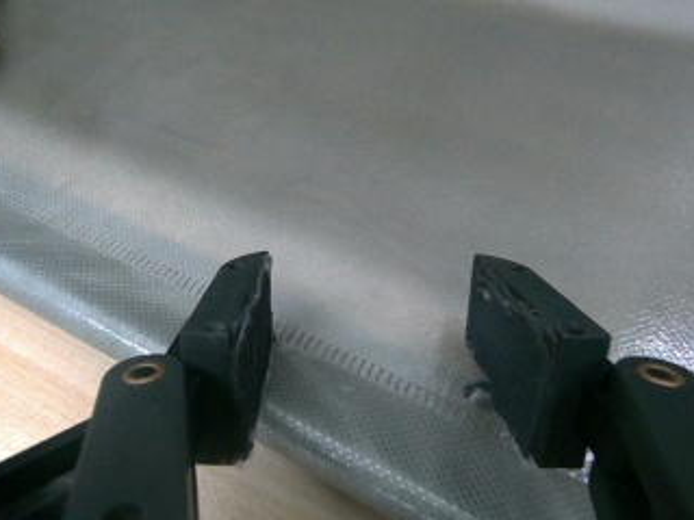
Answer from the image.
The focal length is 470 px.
Question: What depth does the camera see the spot at (584,423) at?
a: 4 cm
b: 7 cm
c: 11 cm
Answer: b

Question: So is the spot at (404,488) further from the camera than 10 cm, would you say?
a: No
b: Yes
Answer: a

Question: is the spot at (293,137) behind the spot at (228,44) depth-wise
a: Yes
b: No
Answer: b

Question: the depth at the spot at (367,484)?
a: 4 cm
b: 5 cm
c: 8 cm
d: 13 cm
Answer: c

Question: Estimate the real-world distance between the spot at (274,352) and the spot at (408,37).
a: 14 cm
b: 31 cm
Answer: a

Question: Tell me the distance between the camera and the spot at (408,37).
a: 34 cm
b: 18 cm
Answer: b

Question: Find the distance between the spot at (274,352) and the camera.
a: 5 cm
b: 1 cm
c: 10 cm
d: 2 cm
Answer: c

